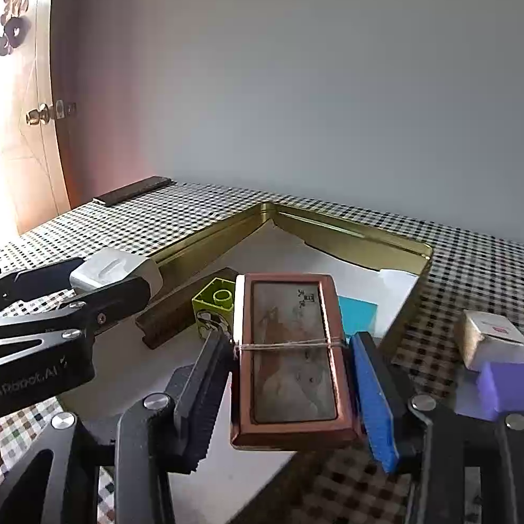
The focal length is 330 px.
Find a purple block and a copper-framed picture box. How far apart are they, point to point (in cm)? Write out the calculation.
Purple block: pixel (505, 386), depth: about 13.9 cm
Copper-framed picture box: pixel (290, 391), depth: about 10.0 cm
Gap in the image plane: about 12.2 cm
Depth gap = 13.9 - 10.0 = 3.9 cm
Distance = sqrt(gap in the image plane^2 + depth gap^2) = sqrt(12.2^2 + 3.9^2) = 12.8 cm
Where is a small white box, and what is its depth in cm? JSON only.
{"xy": [485, 336], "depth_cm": 16.7}
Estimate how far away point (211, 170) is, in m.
0.63
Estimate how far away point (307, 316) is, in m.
0.12
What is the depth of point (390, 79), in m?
0.40
